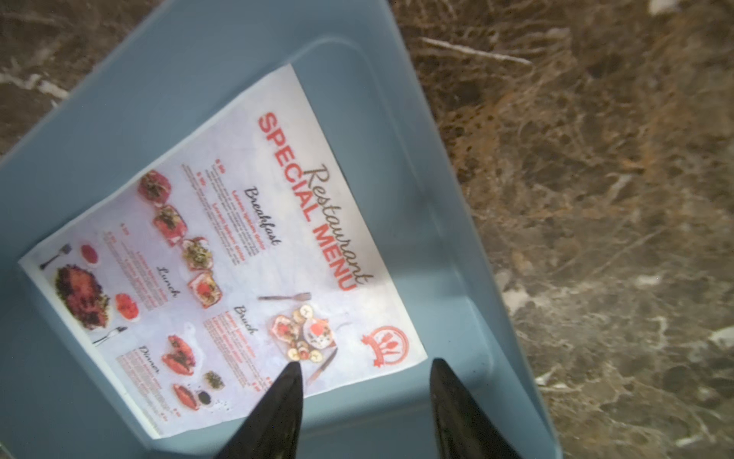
For the fingers to line up with the tray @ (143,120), the hand should shift 4.1 inches left.
Relative to my fingers, the menu is on my left.
To line the gripper up with the tray in its own frame, it must move 3.0 inches up.
The camera is separated from the menu by 5.3 inches.
The fingertips would draw even with the tray after a forward move of 2.5 inches.
